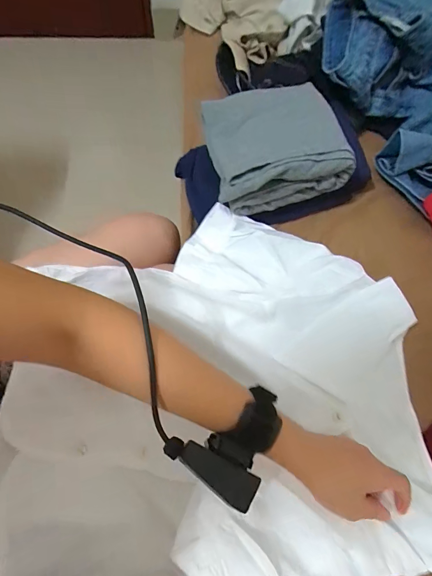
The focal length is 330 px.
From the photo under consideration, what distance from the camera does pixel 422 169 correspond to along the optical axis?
1.561ft

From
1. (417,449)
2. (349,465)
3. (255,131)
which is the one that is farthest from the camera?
(255,131)

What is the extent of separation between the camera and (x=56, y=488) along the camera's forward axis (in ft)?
1.059

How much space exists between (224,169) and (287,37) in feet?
1.068

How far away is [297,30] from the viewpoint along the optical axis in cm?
53.1

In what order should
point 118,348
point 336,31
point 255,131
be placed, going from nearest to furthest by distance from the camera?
point 118,348
point 255,131
point 336,31

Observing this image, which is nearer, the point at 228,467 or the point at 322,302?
the point at 228,467

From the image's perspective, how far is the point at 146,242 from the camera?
0.495 meters

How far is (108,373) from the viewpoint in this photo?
26.8cm

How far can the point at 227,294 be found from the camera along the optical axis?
0.404 meters

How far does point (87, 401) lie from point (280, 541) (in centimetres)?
23.4

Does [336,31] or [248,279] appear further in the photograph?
[336,31]

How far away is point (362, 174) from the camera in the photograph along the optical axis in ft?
1.578

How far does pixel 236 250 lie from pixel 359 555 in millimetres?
355

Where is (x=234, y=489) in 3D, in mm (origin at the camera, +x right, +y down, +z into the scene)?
(16, 169, 273)

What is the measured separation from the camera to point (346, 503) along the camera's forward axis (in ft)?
0.974

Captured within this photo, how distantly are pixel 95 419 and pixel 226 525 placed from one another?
16.7 cm

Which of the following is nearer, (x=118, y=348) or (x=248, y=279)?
(x=118, y=348)

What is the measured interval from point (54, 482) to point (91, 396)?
8.5 centimetres

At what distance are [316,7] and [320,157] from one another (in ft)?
0.982

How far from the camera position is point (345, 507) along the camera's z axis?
29.6 centimetres

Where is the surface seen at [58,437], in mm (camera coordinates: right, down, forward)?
(-158, 149, 326)

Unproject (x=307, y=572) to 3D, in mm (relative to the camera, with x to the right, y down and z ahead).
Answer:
(85, 265, 305)
